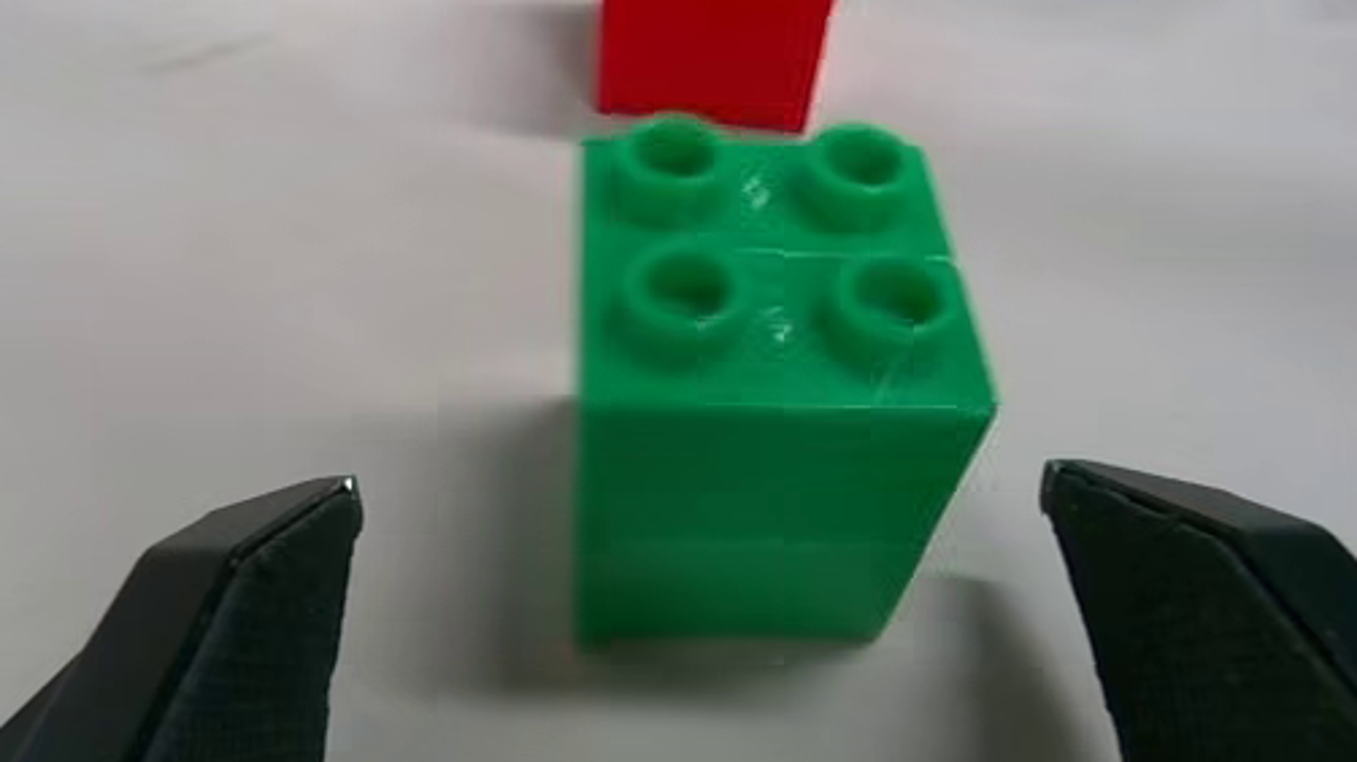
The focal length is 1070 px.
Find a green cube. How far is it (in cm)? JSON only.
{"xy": [787, 395], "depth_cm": 8.4}
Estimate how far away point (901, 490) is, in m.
0.091
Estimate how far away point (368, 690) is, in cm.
10.4
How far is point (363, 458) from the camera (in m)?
0.124
